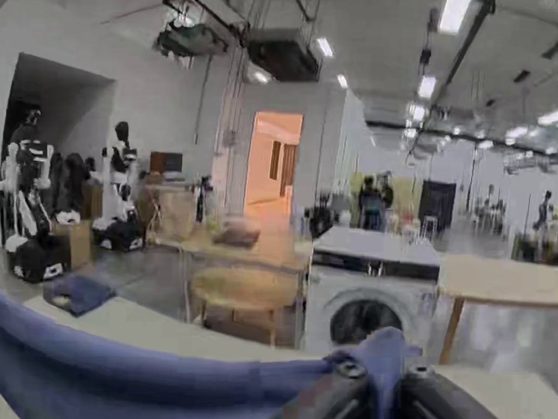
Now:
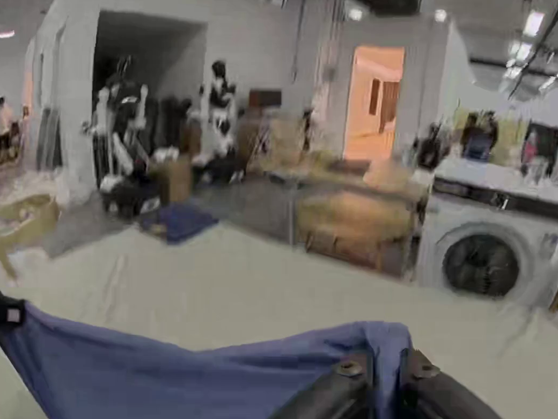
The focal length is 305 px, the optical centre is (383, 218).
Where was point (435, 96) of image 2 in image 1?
[332, 162]
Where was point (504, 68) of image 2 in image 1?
[402, 129]
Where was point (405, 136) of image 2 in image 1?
[302, 201]
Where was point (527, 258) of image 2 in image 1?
[408, 318]
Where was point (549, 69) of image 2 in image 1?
[444, 127]
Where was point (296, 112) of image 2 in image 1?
[194, 178]
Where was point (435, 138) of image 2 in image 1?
[326, 206]
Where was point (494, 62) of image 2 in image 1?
[391, 124]
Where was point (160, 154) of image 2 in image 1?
[62, 217]
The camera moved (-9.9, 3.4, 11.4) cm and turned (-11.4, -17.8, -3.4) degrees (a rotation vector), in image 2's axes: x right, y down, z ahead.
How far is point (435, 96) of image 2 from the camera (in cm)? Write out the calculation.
In image 1: (332, 162)
Lens distortion: too large to triangulate
Depth ~ 571.4 cm
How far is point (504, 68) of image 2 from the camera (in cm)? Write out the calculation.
In image 1: (402, 129)
Lens distortion: too large to triangulate
Depth ~ 679.7 cm
